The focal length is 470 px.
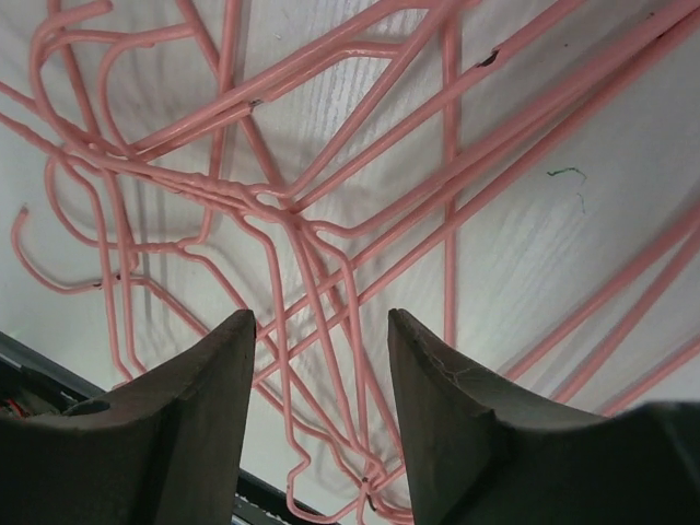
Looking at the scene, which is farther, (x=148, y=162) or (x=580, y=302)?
(x=148, y=162)

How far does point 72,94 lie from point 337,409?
0.674 ft

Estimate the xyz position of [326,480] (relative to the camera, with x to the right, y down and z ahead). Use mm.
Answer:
(-16, 147, 316)

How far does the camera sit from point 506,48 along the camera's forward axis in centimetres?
13.4

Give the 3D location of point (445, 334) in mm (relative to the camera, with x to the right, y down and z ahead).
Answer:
(40, 30, 200)

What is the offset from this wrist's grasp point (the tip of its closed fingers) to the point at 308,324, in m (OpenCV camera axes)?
(-0.011, 0.013, 0.084)

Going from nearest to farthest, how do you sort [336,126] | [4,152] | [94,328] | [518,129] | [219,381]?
[219,381], [518,129], [336,126], [4,152], [94,328]

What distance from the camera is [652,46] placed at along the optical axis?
123 mm

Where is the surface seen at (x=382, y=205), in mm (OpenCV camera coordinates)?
(12, -22, 179)

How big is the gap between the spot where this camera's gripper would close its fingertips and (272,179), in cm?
6.8

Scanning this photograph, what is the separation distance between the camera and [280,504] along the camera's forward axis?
0.373 meters

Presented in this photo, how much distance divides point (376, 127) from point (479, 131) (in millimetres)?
34

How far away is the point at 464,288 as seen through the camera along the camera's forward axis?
0.616 ft

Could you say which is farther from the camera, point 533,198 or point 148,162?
point 148,162

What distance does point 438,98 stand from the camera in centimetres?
14.8

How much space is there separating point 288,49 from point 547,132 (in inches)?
3.45

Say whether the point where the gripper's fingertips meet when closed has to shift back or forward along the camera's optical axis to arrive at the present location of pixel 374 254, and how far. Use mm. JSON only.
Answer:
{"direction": "forward", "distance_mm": 43}

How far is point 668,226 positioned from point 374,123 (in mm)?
97

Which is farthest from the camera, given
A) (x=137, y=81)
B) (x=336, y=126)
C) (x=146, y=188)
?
(x=146, y=188)

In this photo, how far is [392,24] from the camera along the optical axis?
0.142 m

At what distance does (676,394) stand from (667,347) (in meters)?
0.022

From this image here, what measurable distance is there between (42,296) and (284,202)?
0.785 feet

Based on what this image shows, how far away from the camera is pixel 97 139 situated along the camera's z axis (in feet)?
0.680

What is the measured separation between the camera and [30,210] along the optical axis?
0.270m

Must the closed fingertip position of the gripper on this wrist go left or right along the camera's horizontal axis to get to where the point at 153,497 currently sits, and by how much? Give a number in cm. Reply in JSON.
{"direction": "left", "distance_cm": 1.6}

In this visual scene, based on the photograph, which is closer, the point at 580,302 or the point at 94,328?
the point at 580,302

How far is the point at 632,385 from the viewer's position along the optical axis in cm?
18.4
